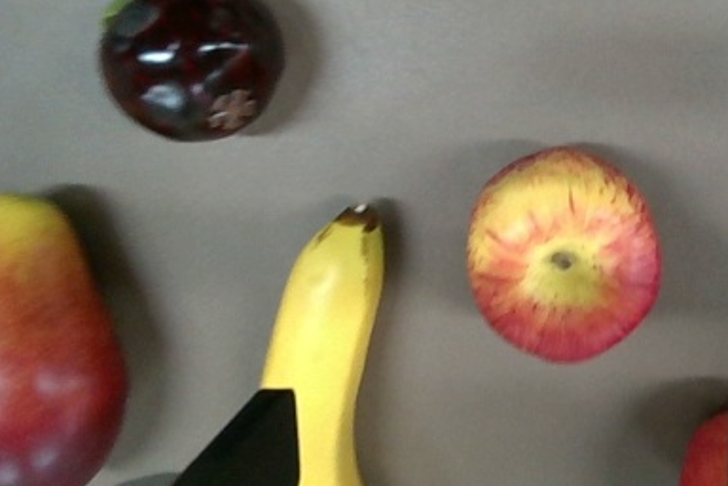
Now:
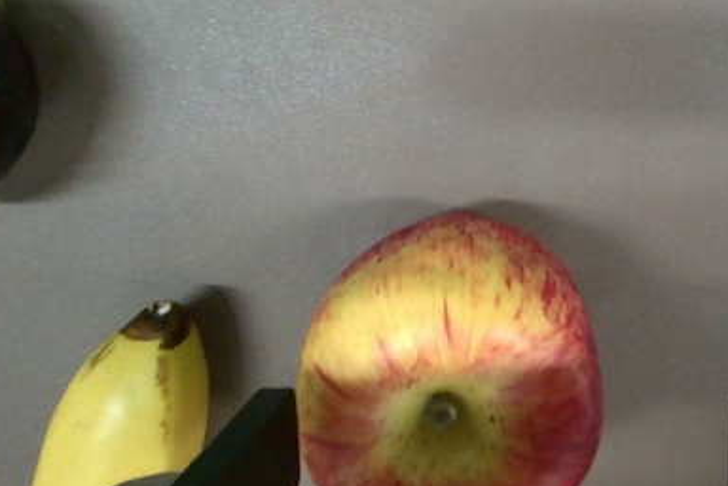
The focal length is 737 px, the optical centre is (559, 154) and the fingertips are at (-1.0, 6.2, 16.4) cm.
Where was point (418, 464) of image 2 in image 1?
[547, 294]
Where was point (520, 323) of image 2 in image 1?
[614, 206]
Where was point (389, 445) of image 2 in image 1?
[531, 280]
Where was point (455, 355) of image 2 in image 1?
[575, 223]
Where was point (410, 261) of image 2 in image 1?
[544, 168]
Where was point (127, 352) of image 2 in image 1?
[341, 233]
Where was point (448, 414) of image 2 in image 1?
[568, 262]
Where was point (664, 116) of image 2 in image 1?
[701, 88]
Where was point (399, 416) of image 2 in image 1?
[537, 262]
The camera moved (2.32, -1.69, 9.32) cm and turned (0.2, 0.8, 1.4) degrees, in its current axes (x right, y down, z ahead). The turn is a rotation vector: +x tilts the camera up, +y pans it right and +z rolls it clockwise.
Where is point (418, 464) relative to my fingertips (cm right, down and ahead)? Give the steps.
In image 1: (547, 294)
Lens distortion: small
Corrected for the turn = (547, 294) rotated by (-0.2, -0.8, -1.4) degrees = (540, 297)
Shift in y = 297 − 464 = -167 px
Pixels from centre = 297 − 154 = 143 px
Depth = (focal length × move down − pixels from centre × move ahead) / shift = (737 × (-1.69) − 143 × 9.32) / (-167) = (-1245.53 − 1332.76) / (-167) = -2578.29 / (-167) = 15.4 cm
Right of the camera = (x − centre x) × depth / focal length = (418 − 559) × 15.4 / 737 = -2.9 cm
Down from the camera = (y − centre y) × depth / focal length = (464 − 154) × 15.4 / 737 = 6.5 cm
Offset = (right, down, depth) − fingertips = (-2.9, 6.5, 15.4) − (-1.0, 6.2, 16.4) = (-1.9, 0.3, -1.0) cm
Between the fingers? yes
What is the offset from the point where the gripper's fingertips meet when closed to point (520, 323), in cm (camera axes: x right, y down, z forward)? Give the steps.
In image 1: (614, 206)
Lens distortion: small
Corrected for the turn = (614, 206) rotated by (-0.2, -0.8, -1.4) degrees = (605, 207)
Shift in y = 207 − 323 = -116 px
Pixels from centre = 207 − 154 = 53 px
Depth = (focal length × move down − pixels from centre × move ahead) / shift = (737 × (-1.69) − 53 × 9.32) / (-116) = (-1245.53 − 493.96) / (-116) = -1739.49 / (-116) = 15.0 cm
Right of the camera = (x − centre x) × depth / focal length = (520 − 559) × 15.0 / 737 = -0.8 cm
Down from the camera = (y − centre y) × depth / focal length = (323 − 154) × 15.0 / 737 = 3.4 cm
Offset = (right, down, depth) − fingertips = (-0.8, 3.4, 15.0) − (-1.0, 6.2, 16.4) = (0.2, -2.8, -1.4) cm
Between the fingers? no
